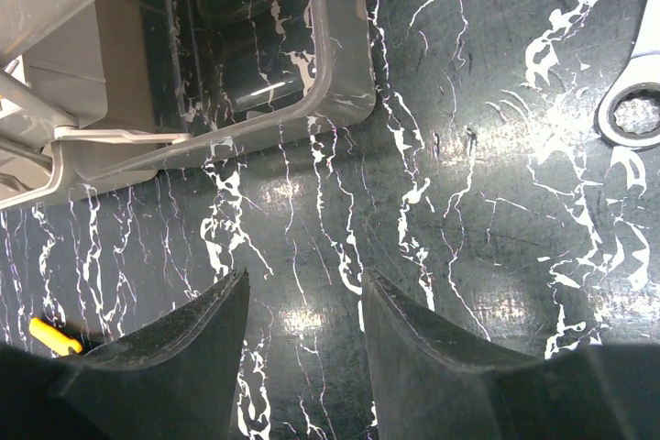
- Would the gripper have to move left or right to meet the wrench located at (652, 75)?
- right
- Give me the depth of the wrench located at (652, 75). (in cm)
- 19.6 cm
